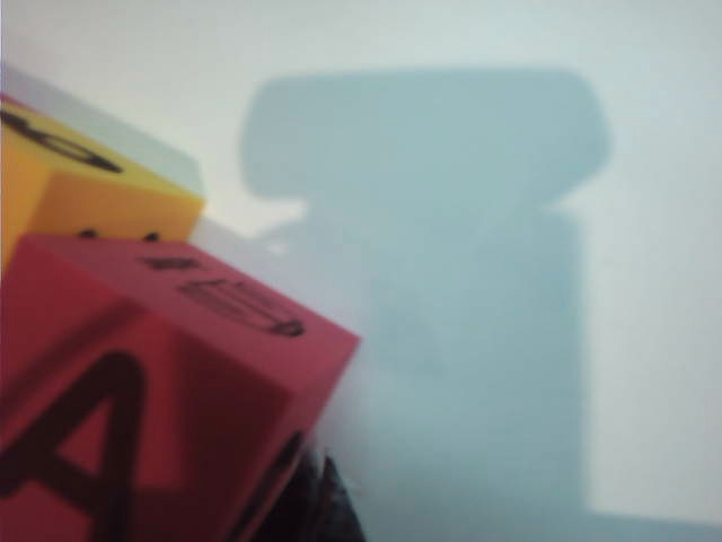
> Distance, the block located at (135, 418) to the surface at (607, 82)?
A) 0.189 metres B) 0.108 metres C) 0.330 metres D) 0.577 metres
B
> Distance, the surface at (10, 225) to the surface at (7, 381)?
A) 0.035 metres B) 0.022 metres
B
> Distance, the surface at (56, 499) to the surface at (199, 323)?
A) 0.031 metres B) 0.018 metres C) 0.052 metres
A
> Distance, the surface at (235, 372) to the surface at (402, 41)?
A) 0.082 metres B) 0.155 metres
A
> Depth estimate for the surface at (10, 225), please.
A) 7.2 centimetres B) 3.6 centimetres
A
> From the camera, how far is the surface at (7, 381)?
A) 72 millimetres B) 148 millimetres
A
